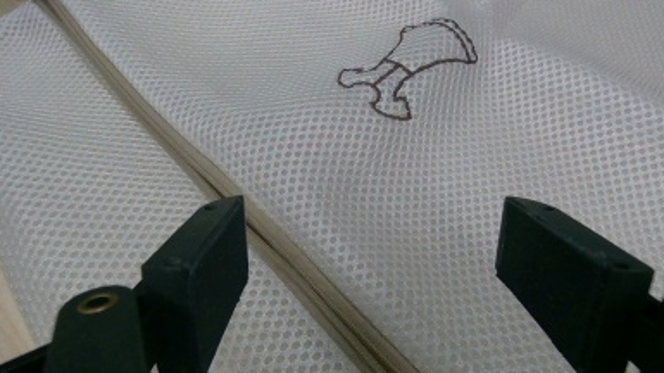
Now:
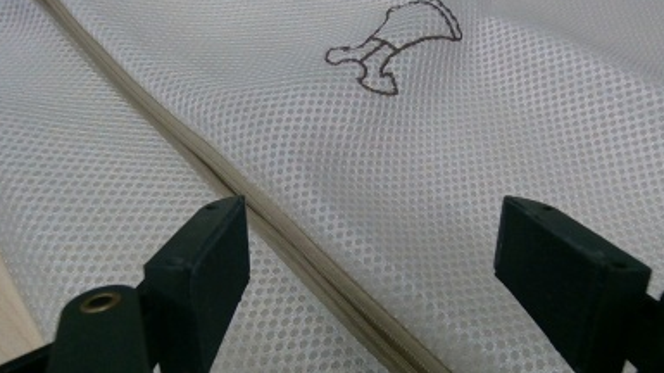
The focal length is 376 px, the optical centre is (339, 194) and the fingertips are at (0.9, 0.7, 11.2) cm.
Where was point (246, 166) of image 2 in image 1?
[255, 192]
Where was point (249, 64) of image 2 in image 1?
[260, 85]
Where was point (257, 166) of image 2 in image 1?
[267, 193]
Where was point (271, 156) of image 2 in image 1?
[281, 182]
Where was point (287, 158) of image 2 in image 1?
[297, 185]
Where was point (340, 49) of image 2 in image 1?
[353, 70]
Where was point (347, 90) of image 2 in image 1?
[360, 115]
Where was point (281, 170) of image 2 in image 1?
[291, 197]
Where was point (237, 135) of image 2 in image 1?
[247, 160]
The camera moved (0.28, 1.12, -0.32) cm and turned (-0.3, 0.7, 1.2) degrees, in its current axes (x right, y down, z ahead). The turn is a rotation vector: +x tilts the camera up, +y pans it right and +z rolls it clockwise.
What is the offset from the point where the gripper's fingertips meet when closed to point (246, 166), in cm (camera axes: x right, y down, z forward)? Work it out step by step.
Match in image 1: (255, 192)
Lens distortion: small
With the camera's turn undone = (255, 192) rotated by (0.3, -0.7, -1.2) degrees = (250, 192)
Parallax in y = 192 − 166 = 26 px
Pixels from centre = 192 − 194 = -2 px
Depth = (focal length × move down − pixels from centre × move ahead) / parallax = (376 × 1.12 − (-2) × (-0.32)) / 26 = (421.12 − 0.64) / 26 = 420.48 / 26 = 16.2 cm
Right of the camera = (x − centre x) × depth / focal length = (246 − 339) × 16.2 / 376 = -4.0 cm
Down from the camera = (y − centre y) × depth / focal length = (166 − 194) × 16.2 / 376 = -1.2 cm
Offset = (right, down, depth) − fingertips = (-4.0, -1.2, 16.2) − (0.9, 0.7, 11.2) = (-4.9, -1.9, 5.0) cm
Is that point where the fingertips would close? no
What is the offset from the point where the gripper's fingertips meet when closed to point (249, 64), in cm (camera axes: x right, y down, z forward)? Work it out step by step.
Match in image 1: (260, 85)
Lens distortion: small
With the camera's turn undone = (260, 85) rotated by (0.3, -0.7, -1.2) degrees = (253, 84)
Parallax in y = 84 − 64 = 20 px
Pixels from centre = 84 − 194 = -110 px
Depth = (focal length × move down − pixels from centre × move ahead) / parallax = (376 × 1.12 − (-110) × (-0.32)) / 20 = (421.12 − 35.2) / 20 = 385.92 / 20 = 19.3 cm
Right of the camera = (x − centre x) × depth / focal length = (249 − 339) × 19.3 / 376 = -4.6 cm
Down from the camera = (y − centre y) × depth / focal length = (64 − 194) × 19.3 / 376 = -6.7 cm
Offset = (right, down, depth) − fingertips = (-4.6, -6.7, 19.3) − (0.9, 0.7, 11.2) = (-5.5, -7.4, 8.1) cm
Is that point where the fingertips would close? no
